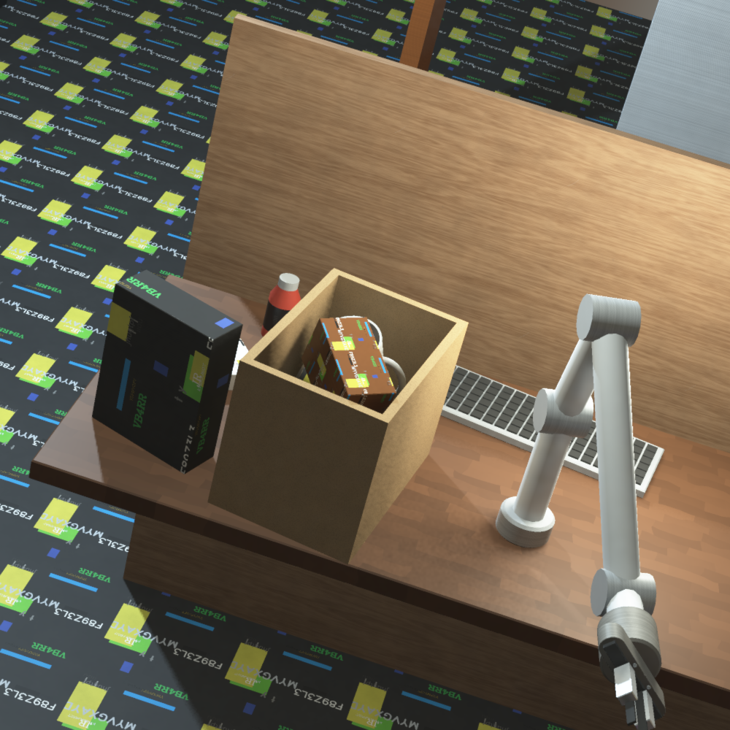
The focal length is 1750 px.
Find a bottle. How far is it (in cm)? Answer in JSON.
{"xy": [281, 301], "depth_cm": 256.4}
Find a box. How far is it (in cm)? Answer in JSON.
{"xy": [166, 370], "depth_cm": 222.9}
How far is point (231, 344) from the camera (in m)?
2.215
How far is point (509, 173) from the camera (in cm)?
265.4
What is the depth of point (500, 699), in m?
3.145
